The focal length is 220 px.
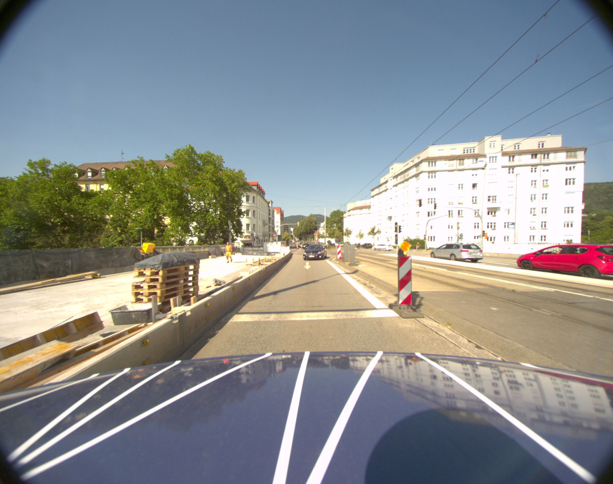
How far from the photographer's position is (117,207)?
1187 inches

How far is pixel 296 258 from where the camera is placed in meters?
23.3

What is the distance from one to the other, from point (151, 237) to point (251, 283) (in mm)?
36181

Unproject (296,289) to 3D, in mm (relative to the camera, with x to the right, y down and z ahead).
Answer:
(-409, 1627, 7847)

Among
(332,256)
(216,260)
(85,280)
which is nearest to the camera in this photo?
(85,280)

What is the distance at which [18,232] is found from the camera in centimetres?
3356

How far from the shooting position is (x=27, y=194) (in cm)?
3360

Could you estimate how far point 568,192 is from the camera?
4294 centimetres

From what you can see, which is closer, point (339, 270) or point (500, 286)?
point (500, 286)

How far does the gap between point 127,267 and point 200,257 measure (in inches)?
388

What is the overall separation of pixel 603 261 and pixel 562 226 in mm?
52595

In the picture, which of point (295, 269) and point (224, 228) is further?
point (224, 228)

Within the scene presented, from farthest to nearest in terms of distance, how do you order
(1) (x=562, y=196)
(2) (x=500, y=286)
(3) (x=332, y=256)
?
(1) (x=562, y=196) > (3) (x=332, y=256) > (2) (x=500, y=286)

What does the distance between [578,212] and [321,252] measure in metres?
57.7

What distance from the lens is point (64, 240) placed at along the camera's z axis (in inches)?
1319

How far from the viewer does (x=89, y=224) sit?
117ft

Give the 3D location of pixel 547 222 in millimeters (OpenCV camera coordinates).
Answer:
(48582, -4361, 43693)

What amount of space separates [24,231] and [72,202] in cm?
857

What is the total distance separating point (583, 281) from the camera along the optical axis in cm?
795

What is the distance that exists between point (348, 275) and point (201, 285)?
22.3 ft

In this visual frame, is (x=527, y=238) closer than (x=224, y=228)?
No

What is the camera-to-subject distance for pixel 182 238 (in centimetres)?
2946

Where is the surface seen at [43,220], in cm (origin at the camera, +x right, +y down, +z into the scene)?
(-4797, -430, 3905)
